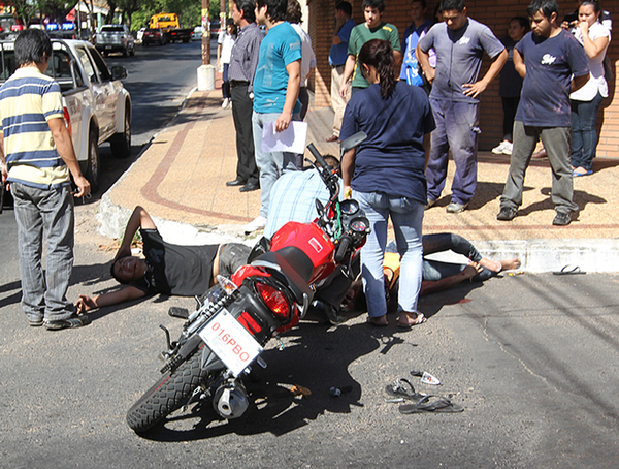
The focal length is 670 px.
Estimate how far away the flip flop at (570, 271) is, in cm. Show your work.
Endpoints: (552, 273), (586, 272)
Physical size ≈ 30.5 cm
Size in pixels = √((586 − 552)² + (273 − 272)²) = 34 px
Depth = focal length × physical size / size in pixels = 670 × 30.5 / 34 = 601.0 cm
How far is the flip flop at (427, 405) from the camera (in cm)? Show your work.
Endpoints: (398, 410), (462, 407)
Physical size ≈ 35.4 cm
Size in pixels = √((462 − 398)² + (410 − 407)²) = 64 px
Depth = focal length × physical size / size in pixels = 670 × 35.4 / 64 = 370.6 cm
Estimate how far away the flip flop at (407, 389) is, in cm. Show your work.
Endpoints: (387, 394), (424, 394)
Physical size ≈ 21.4 cm
Size in pixels = 424 − 387 = 37 px
Depth = focal length × physical size / size in pixels = 670 × 21.4 / 37 = 387.5 cm
